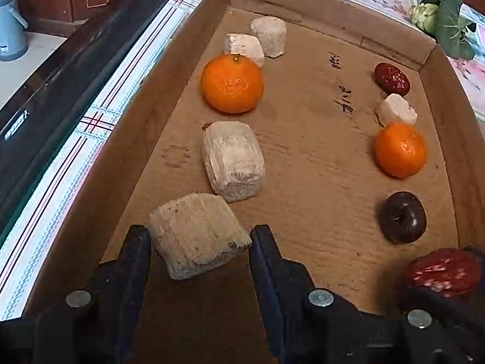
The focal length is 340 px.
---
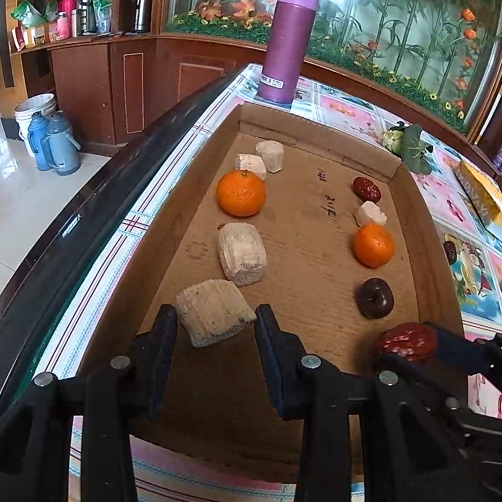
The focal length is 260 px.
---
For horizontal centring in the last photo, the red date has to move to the left.
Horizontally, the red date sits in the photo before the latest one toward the right.
